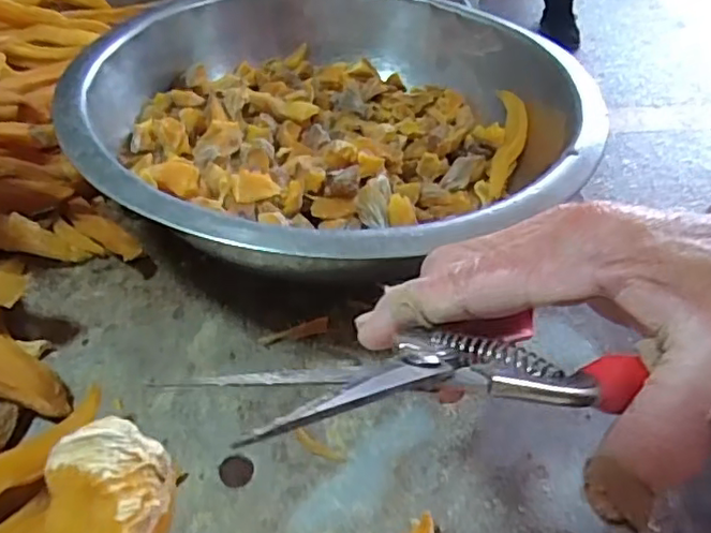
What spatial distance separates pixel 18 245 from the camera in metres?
0.358

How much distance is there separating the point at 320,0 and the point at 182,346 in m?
0.280

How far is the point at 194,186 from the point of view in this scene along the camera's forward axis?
1.045 feet

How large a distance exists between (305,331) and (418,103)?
21.0cm

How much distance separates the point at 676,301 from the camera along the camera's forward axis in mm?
182

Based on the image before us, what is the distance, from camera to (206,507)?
11.12 inches

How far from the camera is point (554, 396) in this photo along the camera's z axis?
16.4 centimetres

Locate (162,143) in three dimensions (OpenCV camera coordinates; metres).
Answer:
(-0.110, -0.070, 0.367)

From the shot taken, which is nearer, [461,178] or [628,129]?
[461,178]

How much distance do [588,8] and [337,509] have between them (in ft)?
8.908

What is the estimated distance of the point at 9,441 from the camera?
0.968ft

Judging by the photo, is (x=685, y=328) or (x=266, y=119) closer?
(x=685, y=328)

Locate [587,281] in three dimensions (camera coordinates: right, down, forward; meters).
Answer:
(0.064, 0.004, 0.187)

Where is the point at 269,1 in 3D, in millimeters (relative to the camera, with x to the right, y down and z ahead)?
(-63, -194, 464)

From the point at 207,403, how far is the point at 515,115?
25.0 centimetres

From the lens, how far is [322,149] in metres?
0.403

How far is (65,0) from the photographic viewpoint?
60.9 centimetres

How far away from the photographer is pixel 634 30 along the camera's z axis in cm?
242.5

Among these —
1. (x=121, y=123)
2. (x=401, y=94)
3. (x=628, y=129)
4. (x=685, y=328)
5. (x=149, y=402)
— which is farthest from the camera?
(x=628, y=129)

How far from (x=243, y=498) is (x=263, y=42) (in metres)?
0.319

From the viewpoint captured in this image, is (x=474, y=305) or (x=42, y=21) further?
(x=42, y=21)

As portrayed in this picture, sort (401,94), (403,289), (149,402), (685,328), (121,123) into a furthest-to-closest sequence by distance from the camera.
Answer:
(401,94) > (121,123) > (149,402) > (403,289) > (685,328)

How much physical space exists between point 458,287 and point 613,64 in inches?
91.89
